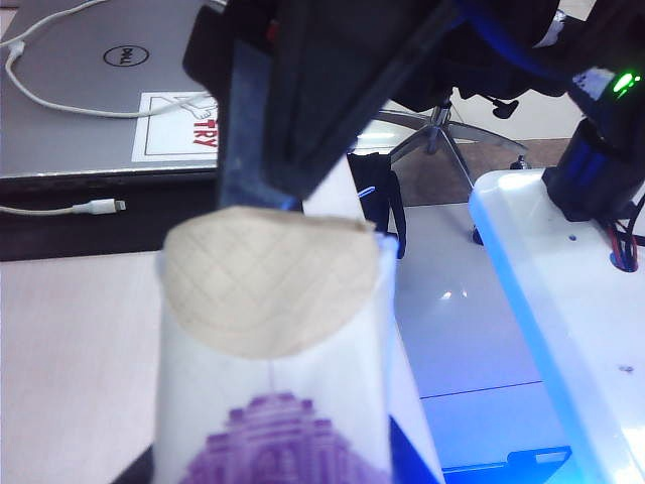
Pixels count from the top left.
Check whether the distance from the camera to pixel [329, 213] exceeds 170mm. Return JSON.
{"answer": true}
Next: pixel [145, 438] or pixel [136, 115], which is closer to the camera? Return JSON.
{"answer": "pixel [145, 438]"}
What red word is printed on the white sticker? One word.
TRY
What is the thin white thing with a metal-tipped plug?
A charging cable
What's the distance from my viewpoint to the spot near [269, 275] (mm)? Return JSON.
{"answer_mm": 87}
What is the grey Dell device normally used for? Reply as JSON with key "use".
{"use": "computing"}
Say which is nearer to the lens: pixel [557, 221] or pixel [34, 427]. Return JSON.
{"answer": "pixel [34, 427]"}
